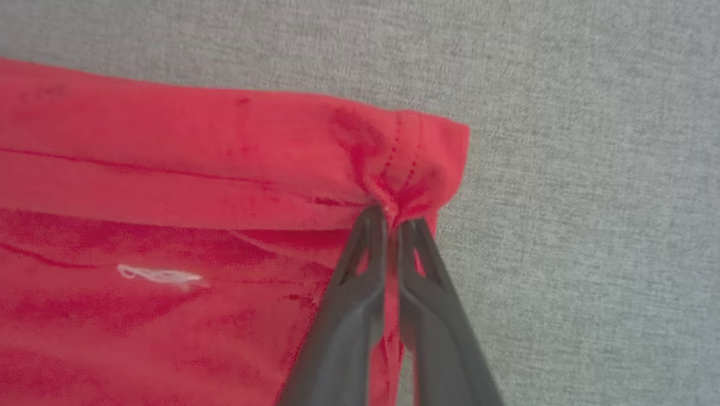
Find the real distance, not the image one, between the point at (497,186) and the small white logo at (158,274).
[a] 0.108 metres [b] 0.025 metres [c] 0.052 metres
a

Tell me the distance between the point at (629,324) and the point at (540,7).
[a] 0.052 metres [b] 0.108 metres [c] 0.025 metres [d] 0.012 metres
b

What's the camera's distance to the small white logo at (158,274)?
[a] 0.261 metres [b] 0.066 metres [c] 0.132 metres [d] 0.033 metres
c

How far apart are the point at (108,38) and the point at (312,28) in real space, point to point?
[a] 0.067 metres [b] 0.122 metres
a

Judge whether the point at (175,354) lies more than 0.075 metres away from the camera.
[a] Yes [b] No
a

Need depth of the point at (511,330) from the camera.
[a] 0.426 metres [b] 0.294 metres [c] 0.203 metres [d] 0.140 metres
d

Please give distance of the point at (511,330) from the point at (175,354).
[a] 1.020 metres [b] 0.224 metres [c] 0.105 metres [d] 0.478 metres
c

